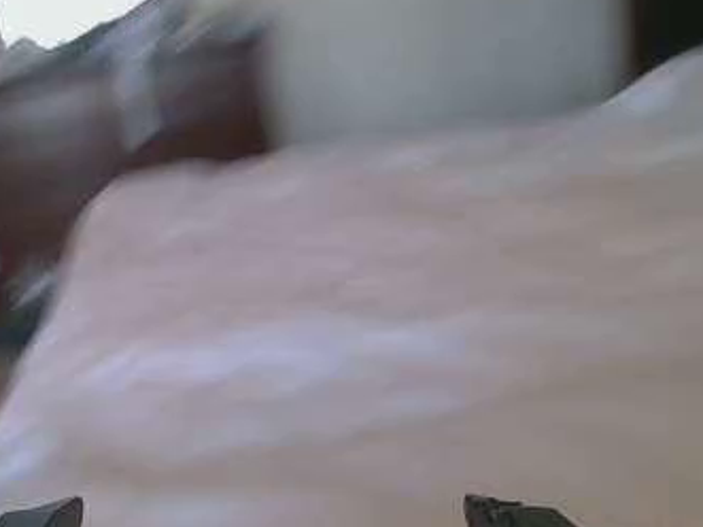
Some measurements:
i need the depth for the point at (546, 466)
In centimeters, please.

Approximately 44 cm.

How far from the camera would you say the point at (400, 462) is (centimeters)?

Approximately 46 cm.

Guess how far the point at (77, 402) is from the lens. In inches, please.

Approximately 23 in.

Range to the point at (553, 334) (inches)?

Approximately 24 in.

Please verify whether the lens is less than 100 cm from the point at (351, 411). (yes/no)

Yes.

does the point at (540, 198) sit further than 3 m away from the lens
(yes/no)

No.

